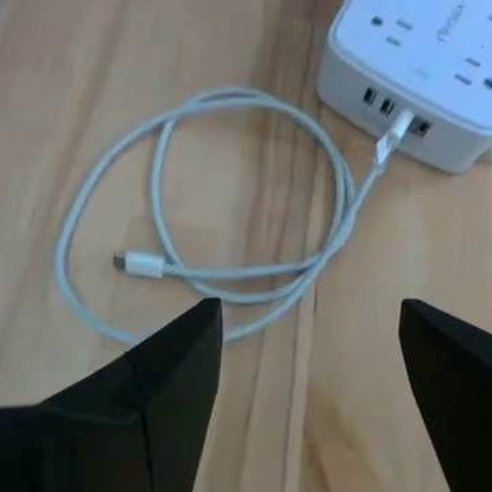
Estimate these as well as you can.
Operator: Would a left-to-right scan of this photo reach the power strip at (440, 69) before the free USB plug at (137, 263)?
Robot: no
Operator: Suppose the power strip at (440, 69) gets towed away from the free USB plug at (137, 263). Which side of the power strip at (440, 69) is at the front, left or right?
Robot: right
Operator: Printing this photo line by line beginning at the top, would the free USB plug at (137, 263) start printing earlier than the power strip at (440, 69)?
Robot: no
